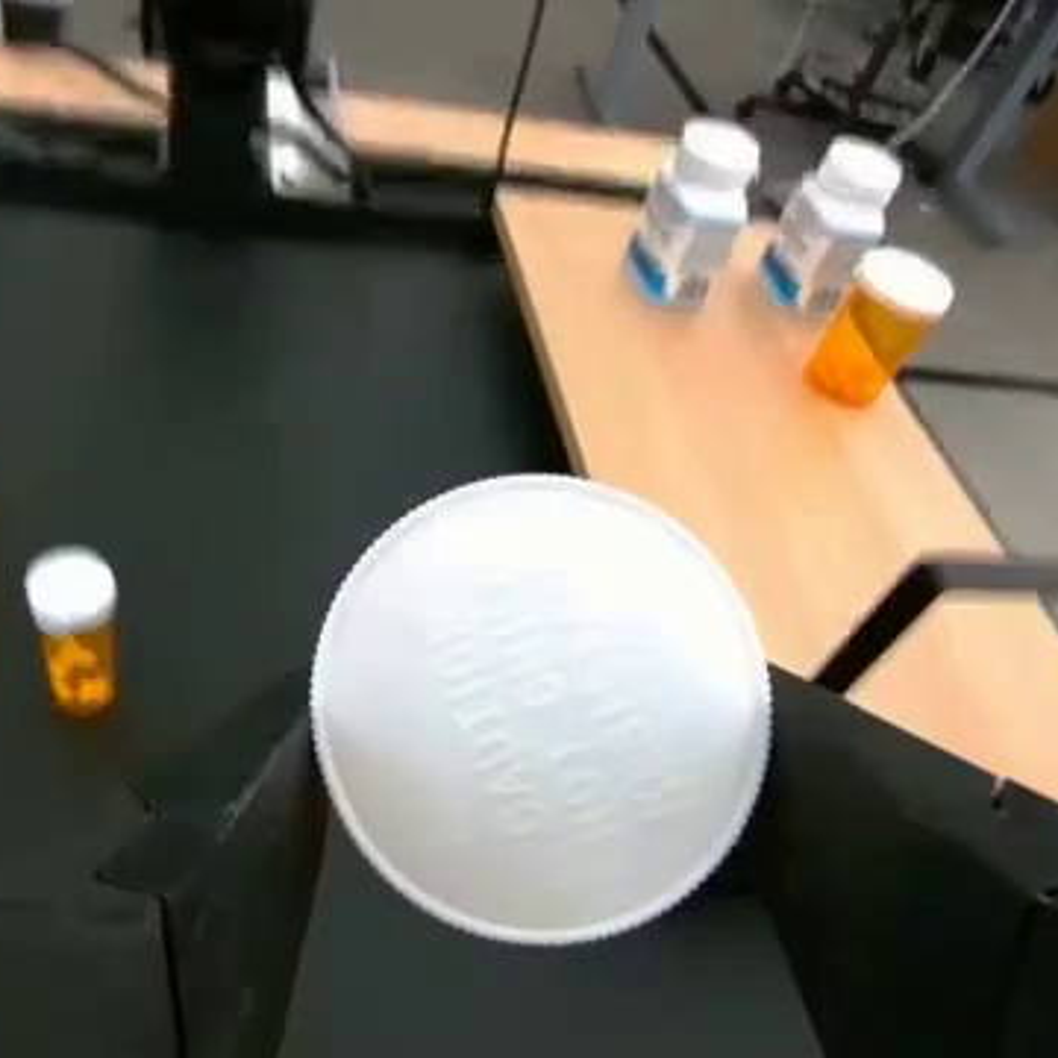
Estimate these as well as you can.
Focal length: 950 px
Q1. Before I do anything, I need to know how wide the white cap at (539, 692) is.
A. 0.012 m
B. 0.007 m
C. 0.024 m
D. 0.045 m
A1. D.

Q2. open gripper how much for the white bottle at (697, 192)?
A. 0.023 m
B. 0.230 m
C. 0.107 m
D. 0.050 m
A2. D.

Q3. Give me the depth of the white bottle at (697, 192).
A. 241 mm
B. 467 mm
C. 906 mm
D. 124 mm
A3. B.

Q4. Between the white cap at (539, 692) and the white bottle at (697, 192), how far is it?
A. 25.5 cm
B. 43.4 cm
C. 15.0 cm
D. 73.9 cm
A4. B.

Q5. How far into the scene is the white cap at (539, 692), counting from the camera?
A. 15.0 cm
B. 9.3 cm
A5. B.

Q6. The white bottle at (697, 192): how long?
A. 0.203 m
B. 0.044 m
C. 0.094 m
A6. C.

